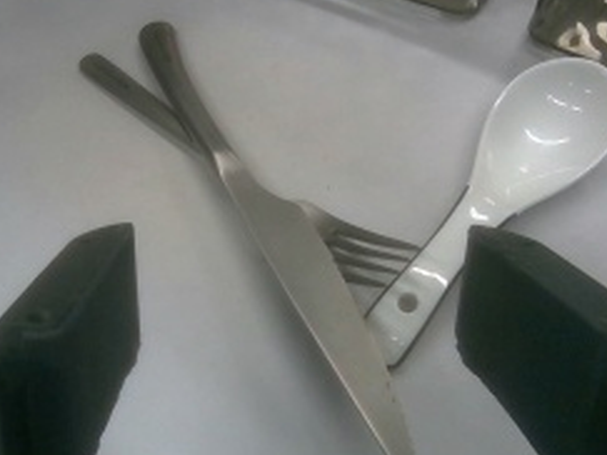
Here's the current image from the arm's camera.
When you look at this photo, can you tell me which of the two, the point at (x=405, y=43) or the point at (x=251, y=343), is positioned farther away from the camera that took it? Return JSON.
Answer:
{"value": "point at (x=405, y=43)"}
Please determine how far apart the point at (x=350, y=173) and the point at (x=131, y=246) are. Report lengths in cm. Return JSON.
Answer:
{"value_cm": 13.2}
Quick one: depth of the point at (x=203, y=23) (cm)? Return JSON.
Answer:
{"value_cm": 26.7}
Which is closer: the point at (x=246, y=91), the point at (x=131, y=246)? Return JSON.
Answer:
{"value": "point at (x=131, y=246)"}
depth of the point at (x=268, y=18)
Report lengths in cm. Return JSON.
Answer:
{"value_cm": 26.7}
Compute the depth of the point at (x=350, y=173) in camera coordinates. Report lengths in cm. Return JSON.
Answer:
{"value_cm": 21.4}
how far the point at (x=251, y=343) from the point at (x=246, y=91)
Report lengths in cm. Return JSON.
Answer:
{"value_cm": 11.7}
